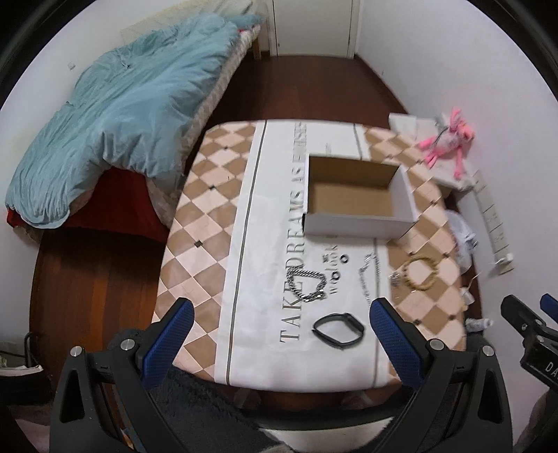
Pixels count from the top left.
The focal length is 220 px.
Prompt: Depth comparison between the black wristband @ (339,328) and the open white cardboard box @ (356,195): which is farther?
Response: the open white cardboard box

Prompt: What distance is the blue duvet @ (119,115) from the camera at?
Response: 32.4 centimetres

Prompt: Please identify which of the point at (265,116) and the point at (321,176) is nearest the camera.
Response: the point at (321,176)

